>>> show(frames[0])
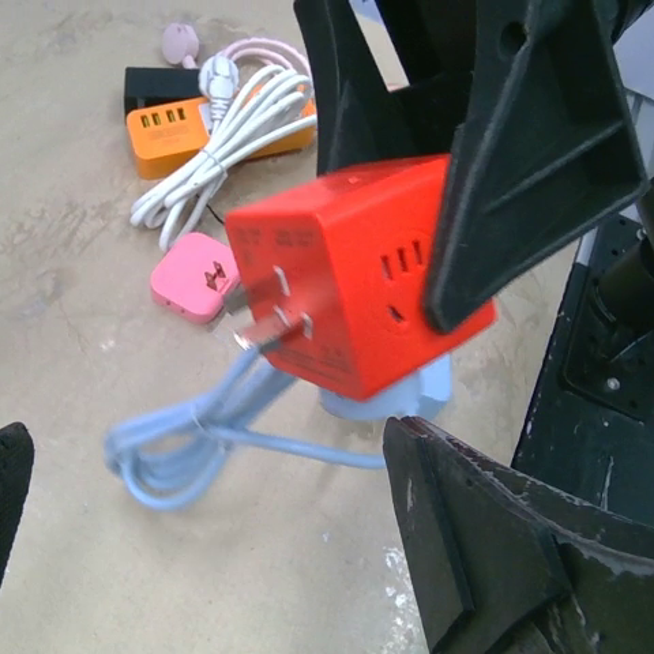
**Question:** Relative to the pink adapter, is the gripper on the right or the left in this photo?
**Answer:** right

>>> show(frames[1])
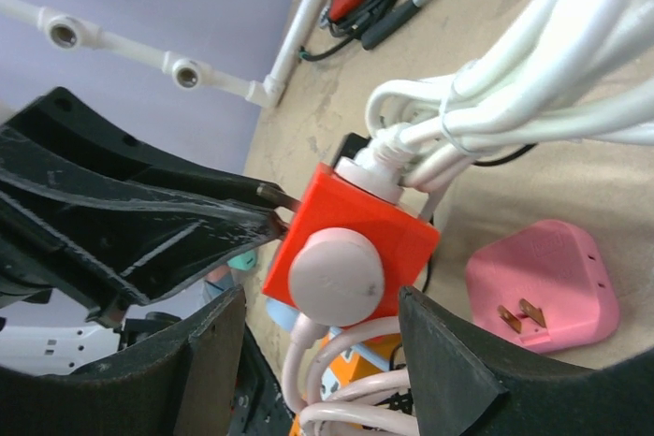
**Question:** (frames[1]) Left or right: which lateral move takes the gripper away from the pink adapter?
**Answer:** left

